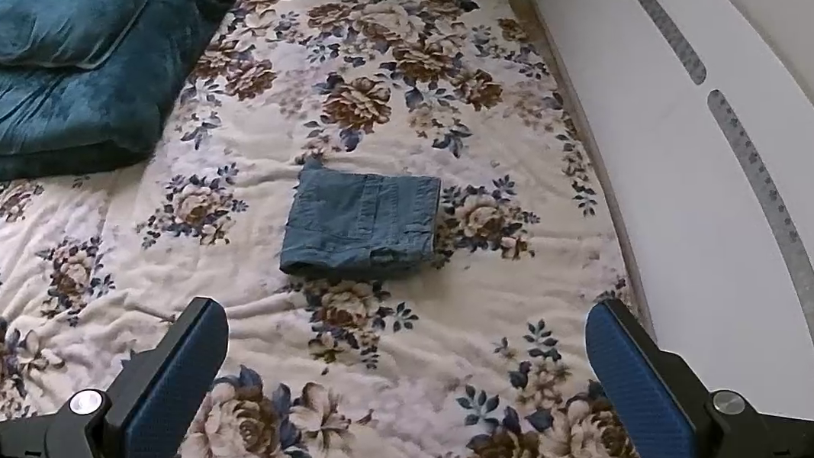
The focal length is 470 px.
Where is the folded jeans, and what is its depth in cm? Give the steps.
Pixel: (363, 223)
Edges: (288, 215), (435, 237)
Apparent size = sqrt((435 - 288)**2 + (237 - 215)**2) = 149 px
True size ~ 26.6 cm
Distance from the camera = focal length * true size / apparent size = 470 * 26.6 / 149 = 83.9 cm
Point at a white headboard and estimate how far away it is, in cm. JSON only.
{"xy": [714, 188], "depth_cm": 66.8}
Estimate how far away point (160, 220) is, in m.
0.86
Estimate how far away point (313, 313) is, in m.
0.76
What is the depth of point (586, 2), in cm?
113.9
